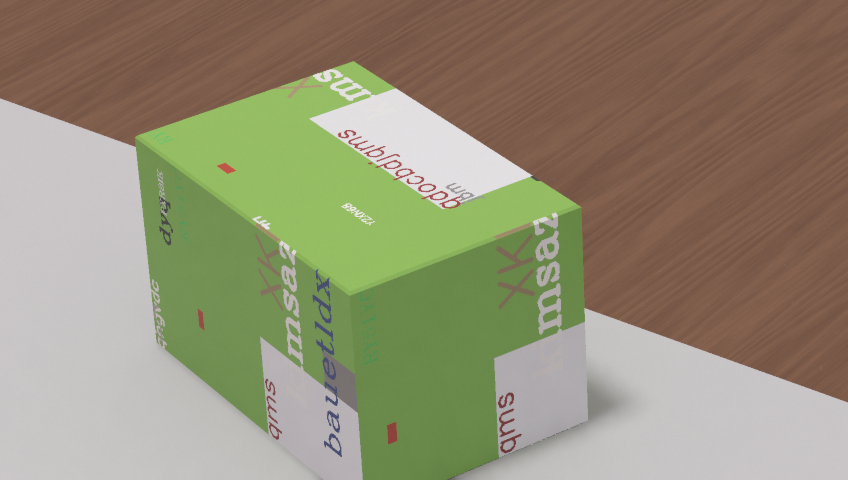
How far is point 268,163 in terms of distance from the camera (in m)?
0.93

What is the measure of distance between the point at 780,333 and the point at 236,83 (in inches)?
27.59

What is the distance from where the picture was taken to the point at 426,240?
0.89 metres

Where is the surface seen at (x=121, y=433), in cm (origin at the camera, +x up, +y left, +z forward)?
(-5.5, 8.6, 94.1)

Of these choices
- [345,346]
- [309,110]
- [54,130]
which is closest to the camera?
[345,346]

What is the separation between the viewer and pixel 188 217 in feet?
3.07

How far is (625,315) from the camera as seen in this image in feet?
9.24

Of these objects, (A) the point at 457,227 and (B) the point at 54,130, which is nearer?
(A) the point at 457,227

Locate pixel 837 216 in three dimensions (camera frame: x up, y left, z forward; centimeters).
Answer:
(2.1, -36.7, 294.6)

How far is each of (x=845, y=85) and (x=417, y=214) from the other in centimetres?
230.5

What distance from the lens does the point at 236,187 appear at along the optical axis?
0.92 m

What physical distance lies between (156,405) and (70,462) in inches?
1.40

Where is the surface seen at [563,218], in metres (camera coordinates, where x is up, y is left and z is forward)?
(0.006, -0.038, 0.897)

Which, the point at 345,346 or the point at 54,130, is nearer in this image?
the point at 345,346

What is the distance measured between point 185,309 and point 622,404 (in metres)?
0.13

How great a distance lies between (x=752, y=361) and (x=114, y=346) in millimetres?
1798

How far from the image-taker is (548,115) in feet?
10.31

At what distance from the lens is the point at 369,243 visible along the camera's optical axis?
887 mm

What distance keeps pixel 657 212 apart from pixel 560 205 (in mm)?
2077

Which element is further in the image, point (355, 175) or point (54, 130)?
point (54, 130)

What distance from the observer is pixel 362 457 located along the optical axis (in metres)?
0.89

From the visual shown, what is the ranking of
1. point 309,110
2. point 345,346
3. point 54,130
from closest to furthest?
point 345,346
point 309,110
point 54,130

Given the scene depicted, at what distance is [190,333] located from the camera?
0.96 meters
